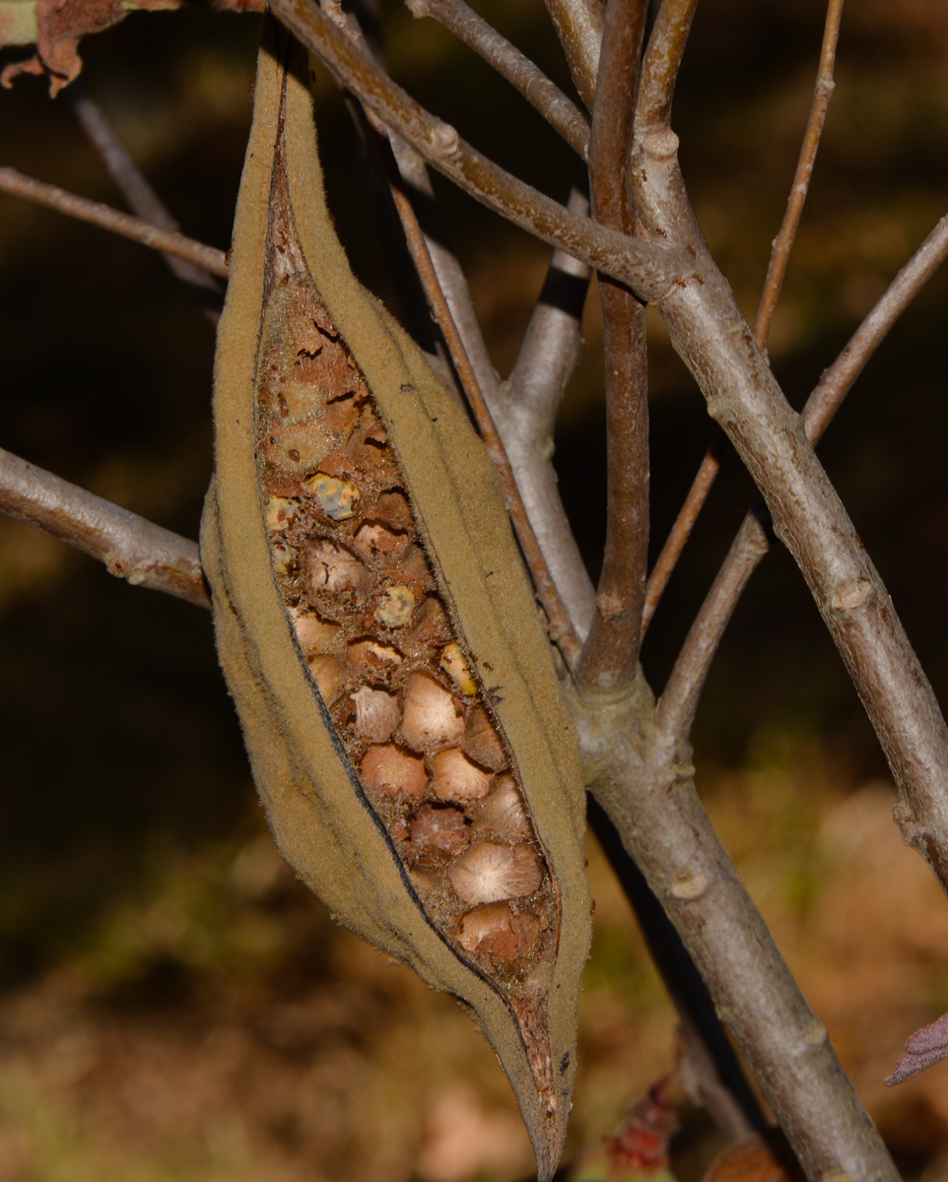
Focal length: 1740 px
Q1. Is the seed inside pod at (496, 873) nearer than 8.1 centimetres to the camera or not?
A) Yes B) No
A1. B) No

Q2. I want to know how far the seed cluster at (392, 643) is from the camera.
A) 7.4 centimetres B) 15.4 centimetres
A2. B) 15.4 centimetres

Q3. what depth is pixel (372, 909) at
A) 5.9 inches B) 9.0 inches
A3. A) 5.9 inches

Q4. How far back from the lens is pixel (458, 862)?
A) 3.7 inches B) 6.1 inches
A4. B) 6.1 inches

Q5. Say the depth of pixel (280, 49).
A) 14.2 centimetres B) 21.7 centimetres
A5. A) 14.2 centimetres

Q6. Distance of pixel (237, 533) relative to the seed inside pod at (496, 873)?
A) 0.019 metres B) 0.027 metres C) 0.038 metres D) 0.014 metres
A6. C) 0.038 metres

